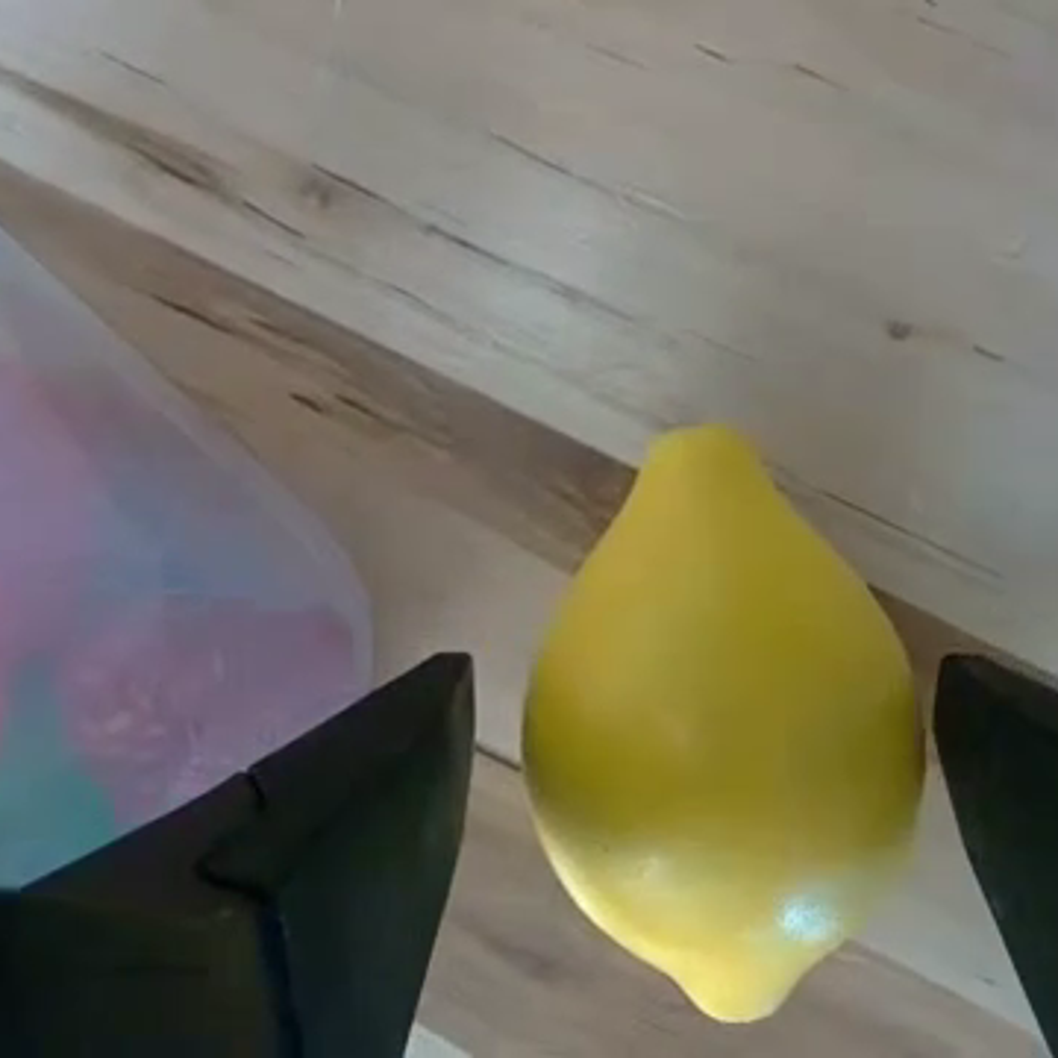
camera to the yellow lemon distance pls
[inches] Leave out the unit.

3.6

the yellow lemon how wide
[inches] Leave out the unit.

1.8

